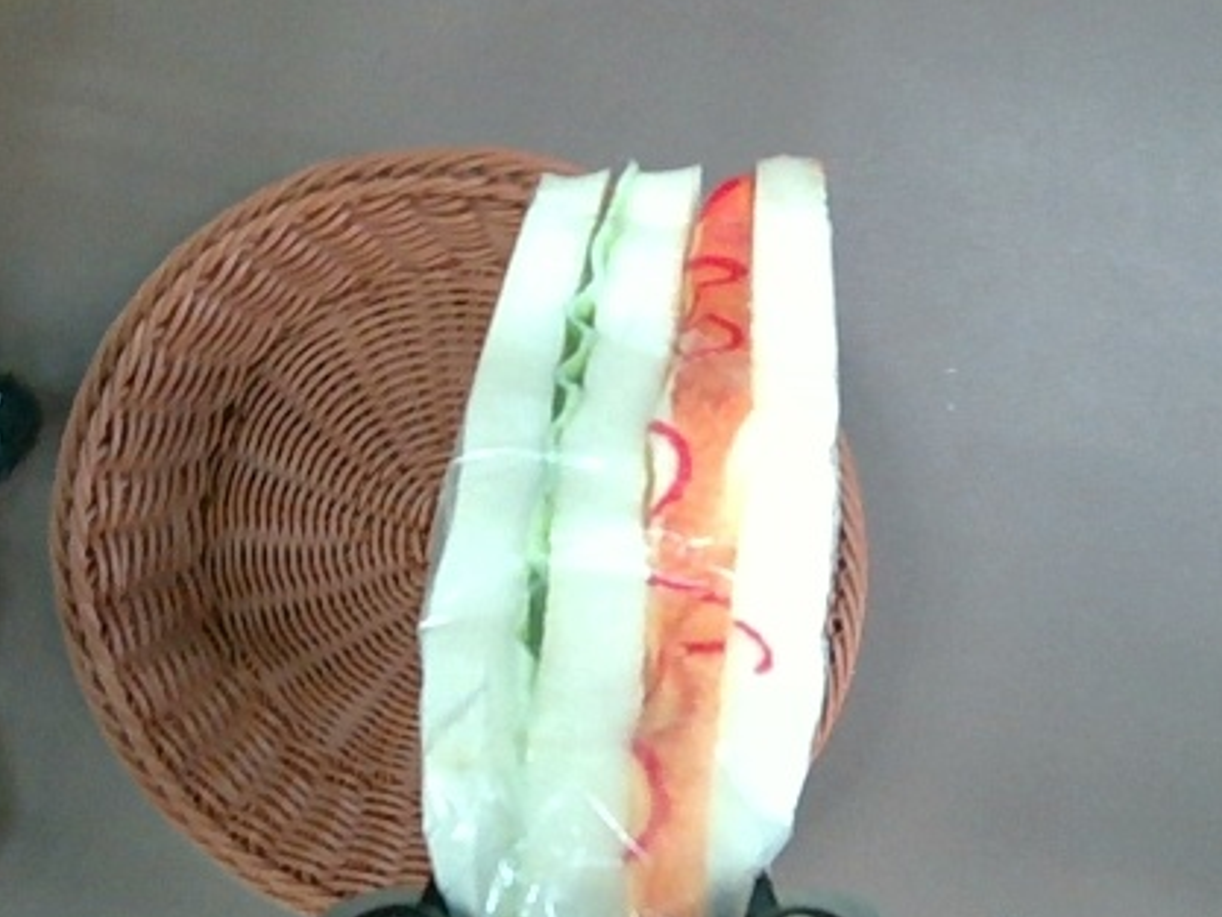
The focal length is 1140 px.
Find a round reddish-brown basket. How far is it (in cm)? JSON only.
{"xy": [271, 396], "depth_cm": 43.8}
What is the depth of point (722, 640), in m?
0.135
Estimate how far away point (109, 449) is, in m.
0.406
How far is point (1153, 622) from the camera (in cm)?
45.9
